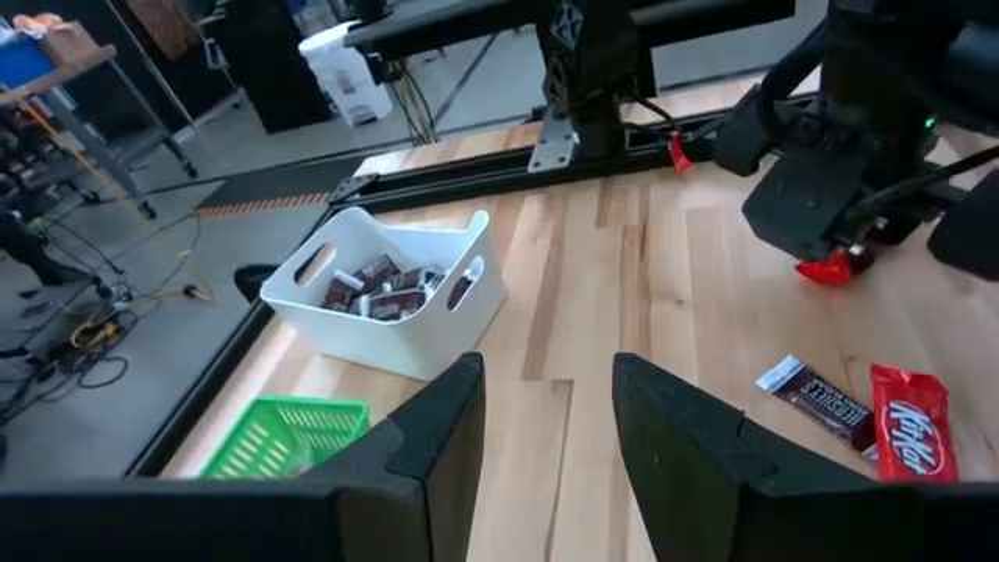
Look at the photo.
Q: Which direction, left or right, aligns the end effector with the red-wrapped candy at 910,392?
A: right
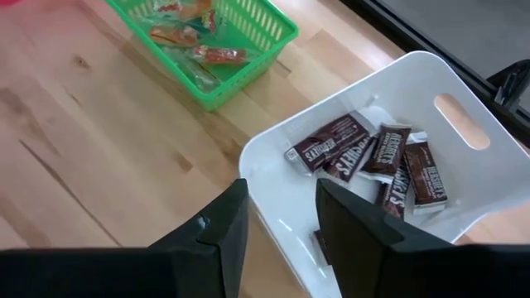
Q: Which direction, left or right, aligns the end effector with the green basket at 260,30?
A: left
